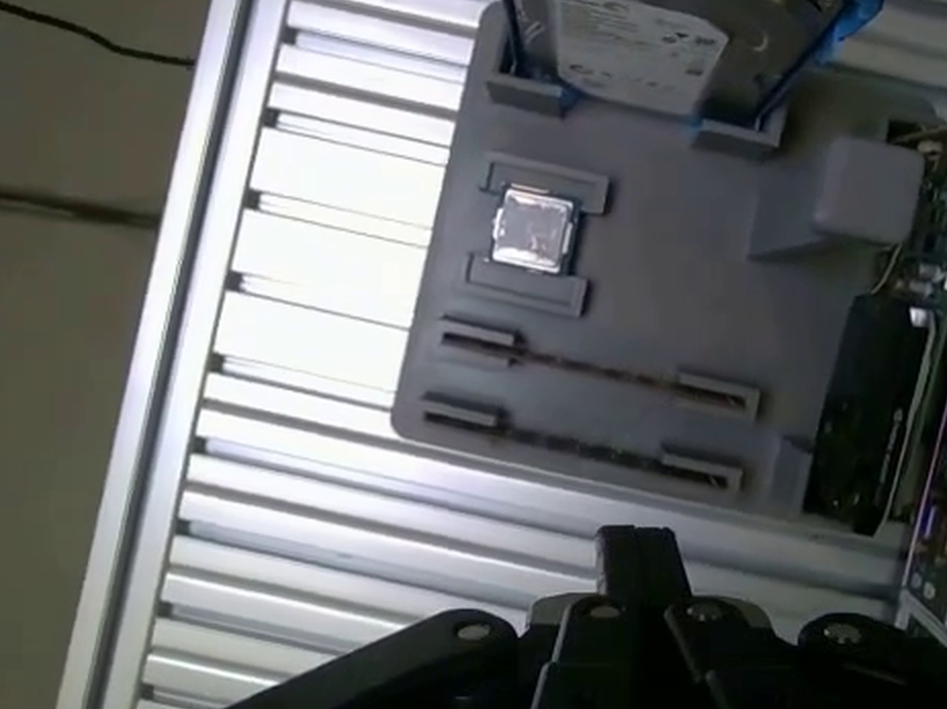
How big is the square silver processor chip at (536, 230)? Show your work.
True span ~ 3.5 cm
Edges: (493, 221), (571, 238)
Apparent span = sqrt((571 - 493)**2 + (238 - 221)**2) = 80 px
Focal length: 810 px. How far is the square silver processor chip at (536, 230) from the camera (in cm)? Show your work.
Distance = focal length * true span / apparent span = 810 * 3.5 / 80 = 35.4 cm
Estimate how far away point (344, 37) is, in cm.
37.7
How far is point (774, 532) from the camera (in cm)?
37.9
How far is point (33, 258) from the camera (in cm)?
114.0
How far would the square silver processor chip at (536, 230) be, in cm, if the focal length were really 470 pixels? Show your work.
Distance = focal length * true span / apparent span = 470 * 3.5 / 80 = 20.6 cm
